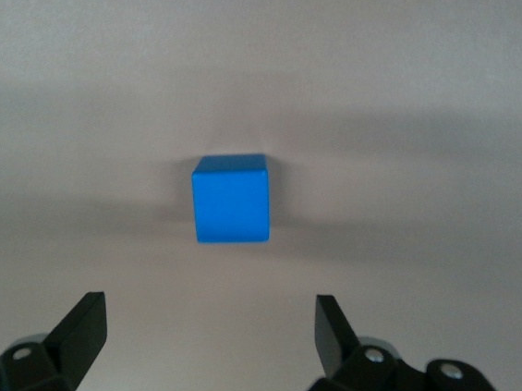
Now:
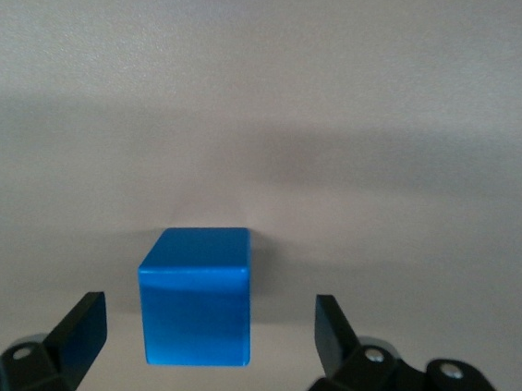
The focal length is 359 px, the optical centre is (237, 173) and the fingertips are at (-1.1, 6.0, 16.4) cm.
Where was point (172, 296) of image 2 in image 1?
[215, 192]
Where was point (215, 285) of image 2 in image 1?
[245, 183]
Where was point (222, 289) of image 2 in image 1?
[249, 186]
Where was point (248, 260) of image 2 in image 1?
[266, 168]
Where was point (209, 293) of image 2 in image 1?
[240, 189]
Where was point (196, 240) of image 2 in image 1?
[228, 160]
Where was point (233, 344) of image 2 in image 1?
[257, 224]
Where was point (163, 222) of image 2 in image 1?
[202, 150]
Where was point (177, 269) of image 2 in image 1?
[219, 173]
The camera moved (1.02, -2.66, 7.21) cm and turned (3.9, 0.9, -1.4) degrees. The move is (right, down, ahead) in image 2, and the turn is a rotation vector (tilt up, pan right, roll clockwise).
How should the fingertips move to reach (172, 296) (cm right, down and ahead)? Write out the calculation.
Same point in image 1: (215, 192)
Lens distortion: small
With the camera's turn undone = (215, 192) rotated by (-3.9, -0.9, 1.4) degrees = (208, 216)
Disparity in y = 216 − 296 = -80 px
Pixels from centre = 216 − 173 = 43 px
Depth = (focal length × move down − pixels from centre × move ahead) / disparity = (359 × (-2.66) − 43 × 7.21) / (-80) = (-954.94 − 310.03) / (-80) = -1264.97 / (-80) = 15.8 cm
Right of the camera = (x − centre x) × depth / focal length = (172 − 237) × 15.8 / 359 = -2.9 cm
Down from the camera = (y − centre y) × depth / focal length = (296 − 173) × 15.8 / 359 = 5.4 cm
Offset = (right, down, depth) − fingertips = (-2.9, 5.4, 15.8) − (-1.1, 6.0, 16.4) = (-1.8, -0.6, -0.6) cm
Is that point where the fingertips would close? yes
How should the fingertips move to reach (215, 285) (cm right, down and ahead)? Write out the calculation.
Same point in image 1: (245, 183)
Lens distortion: small
With the camera's turn undone = (245, 183) rotated by (-3.9, -0.9, 1.4) degrees = (239, 208)
Disparity in y = 208 − 285 = -77 px
Pixels from centre = 208 − 173 = 35 px
Depth = (focal length × move down − pixels from centre × move ahead) / disparity = (359 × (-2.66) − 35 × 7.21) / (-77) = (-954.94 − 252.35) / (-77) = -1207.29 / (-77) = 15.7 cm
Right of the camera = (x − centre x) × depth / focal length = (215 − 237) × 15.7 / 359 = -1.0 cm
Down from the camera = (y − centre y) × depth / focal length = (285 − 173) × 15.7 / 359 = 4.9 cm
Offset = (right, down, depth) − fingertips = (-1.0, 4.9, 15.7) − (-1.1, 6.0, 16.4) = (0.1, -1.1, -0.7) cm
Is that point where the fingertips would close? maybe
